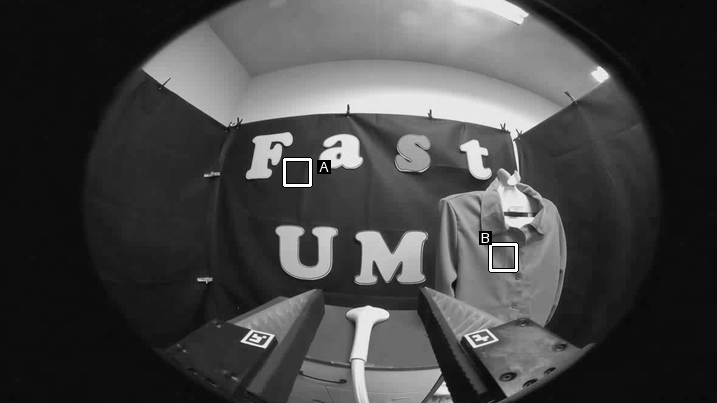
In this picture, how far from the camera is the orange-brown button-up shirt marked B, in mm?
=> Roughly 371 millimetres.
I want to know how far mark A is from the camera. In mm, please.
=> Maybe 1055 millimetres.
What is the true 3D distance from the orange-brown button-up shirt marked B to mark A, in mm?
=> The distance is about 1031 millimetres.
